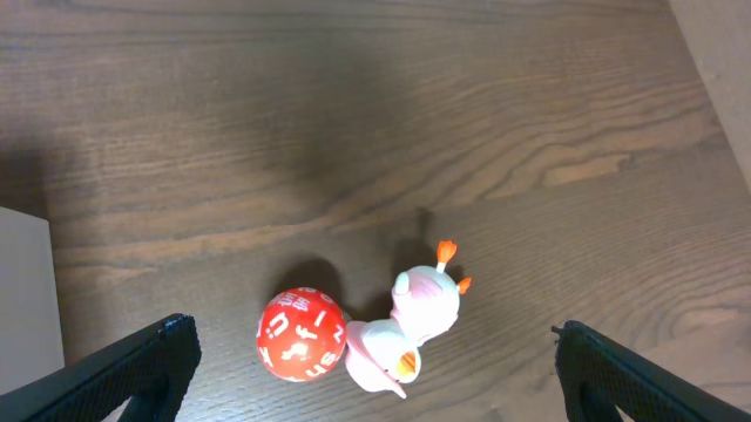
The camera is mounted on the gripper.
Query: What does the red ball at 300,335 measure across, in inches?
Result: 2.4 inches.
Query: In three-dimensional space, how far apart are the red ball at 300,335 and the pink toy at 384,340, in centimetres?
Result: 6.4 centimetres.
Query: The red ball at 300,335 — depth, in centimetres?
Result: 24.6 centimetres.
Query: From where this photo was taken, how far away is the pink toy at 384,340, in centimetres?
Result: 27.6 centimetres.
